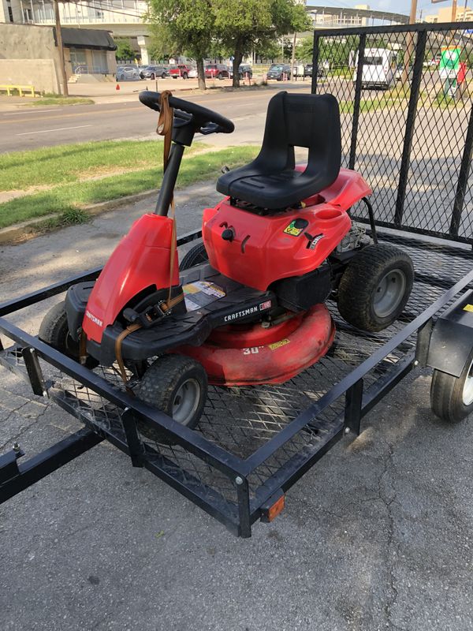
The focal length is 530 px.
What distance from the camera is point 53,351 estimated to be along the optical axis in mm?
2324

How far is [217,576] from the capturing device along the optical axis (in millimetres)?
2008

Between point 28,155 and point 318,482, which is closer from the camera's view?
point 318,482

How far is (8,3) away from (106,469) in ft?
225

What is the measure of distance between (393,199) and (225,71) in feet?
150

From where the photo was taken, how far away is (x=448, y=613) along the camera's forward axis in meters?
1.84

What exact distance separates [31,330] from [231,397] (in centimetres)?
168

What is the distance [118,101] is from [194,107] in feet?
85.0

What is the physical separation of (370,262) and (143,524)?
1878 mm

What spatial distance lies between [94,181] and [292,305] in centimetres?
606

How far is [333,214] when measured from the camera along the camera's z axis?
2902mm

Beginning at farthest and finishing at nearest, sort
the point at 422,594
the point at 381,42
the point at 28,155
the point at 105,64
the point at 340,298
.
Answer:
the point at 105,64
the point at 28,155
the point at 381,42
the point at 340,298
the point at 422,594

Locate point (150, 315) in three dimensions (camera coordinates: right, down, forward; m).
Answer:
(-0.37, 0.00, 2.26)

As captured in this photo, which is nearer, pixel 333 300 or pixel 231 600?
pixel 231 600

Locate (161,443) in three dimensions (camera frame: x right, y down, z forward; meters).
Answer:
(-0.32, 0.55, 2.24)

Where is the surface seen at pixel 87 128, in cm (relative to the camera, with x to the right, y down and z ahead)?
(-419, -523, 1474)

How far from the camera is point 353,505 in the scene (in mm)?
2312

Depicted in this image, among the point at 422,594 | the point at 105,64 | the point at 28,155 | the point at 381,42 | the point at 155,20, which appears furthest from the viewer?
the point at 105,64

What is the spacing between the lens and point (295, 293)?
8.99ft

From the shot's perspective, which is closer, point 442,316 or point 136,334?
point 136,334

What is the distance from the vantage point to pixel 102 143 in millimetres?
11617

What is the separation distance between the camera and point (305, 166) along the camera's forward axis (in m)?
3.15

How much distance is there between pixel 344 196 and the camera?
10.2 ft
